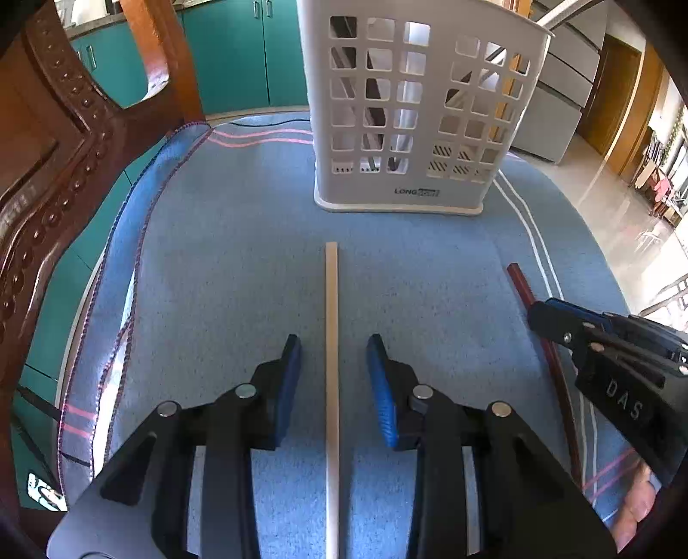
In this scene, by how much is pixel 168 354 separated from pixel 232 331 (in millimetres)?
39

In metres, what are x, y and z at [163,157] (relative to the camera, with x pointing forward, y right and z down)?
(0.168, -0.139, -0.099)

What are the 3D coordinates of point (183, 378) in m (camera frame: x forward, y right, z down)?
(0.111, -0.075, 0.051)

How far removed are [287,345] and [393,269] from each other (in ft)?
0.25

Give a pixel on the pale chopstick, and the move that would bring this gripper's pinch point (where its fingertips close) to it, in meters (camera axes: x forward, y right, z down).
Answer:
(331, 344), offset (-0.002, -0.001, -0.002)

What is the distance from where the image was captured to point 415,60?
0.301 ft

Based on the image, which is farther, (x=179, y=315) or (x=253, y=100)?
(x=253, y=100)

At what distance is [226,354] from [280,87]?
145.8 centimetres

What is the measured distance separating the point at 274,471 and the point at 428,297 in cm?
12.0

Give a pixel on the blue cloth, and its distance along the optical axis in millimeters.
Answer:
[223,275], 146 millimeters

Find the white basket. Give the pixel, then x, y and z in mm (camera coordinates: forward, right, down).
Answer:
(413, 107), at (116, 43, -92)

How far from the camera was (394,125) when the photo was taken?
128 millimetres

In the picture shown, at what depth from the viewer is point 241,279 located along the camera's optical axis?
14.6 cm

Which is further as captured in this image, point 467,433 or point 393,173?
point 393,173

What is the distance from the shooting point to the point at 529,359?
0.12 meters

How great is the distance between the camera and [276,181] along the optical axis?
19.3cm

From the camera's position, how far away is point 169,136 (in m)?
0.16

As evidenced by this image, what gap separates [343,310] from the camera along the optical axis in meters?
0.14

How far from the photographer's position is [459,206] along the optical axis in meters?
0.18

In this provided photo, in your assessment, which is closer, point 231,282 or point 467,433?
point 467,433
